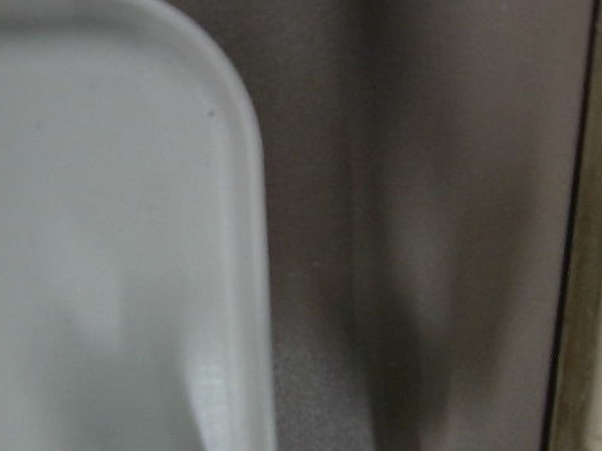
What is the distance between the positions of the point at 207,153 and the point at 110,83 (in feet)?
0.08

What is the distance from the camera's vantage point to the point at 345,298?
0.15 metres

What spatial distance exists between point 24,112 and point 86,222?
26 millimetres

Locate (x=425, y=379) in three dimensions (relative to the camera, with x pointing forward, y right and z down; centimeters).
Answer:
(15.4, 3.1, 3.8)

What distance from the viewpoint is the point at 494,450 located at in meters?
0.16

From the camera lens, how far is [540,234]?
0.489 ft

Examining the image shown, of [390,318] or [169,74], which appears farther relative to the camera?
[390,318]

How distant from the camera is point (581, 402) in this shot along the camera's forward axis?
14.7cm

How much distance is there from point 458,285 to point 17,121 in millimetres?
106

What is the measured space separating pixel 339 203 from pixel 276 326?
33 mm

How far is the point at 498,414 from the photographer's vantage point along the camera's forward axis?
0.16 metres

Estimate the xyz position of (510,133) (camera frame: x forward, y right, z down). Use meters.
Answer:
(0.142, 0.048, -0.021)

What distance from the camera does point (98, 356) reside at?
0.14 metres

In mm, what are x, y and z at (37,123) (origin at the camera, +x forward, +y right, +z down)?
(125, -55, -22)

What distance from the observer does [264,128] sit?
13.3 centimetres

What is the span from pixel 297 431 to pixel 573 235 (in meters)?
0.08

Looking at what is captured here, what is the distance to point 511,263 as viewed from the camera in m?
0.15

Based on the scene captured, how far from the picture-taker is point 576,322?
0.485 feet

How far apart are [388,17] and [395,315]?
2.70 inches
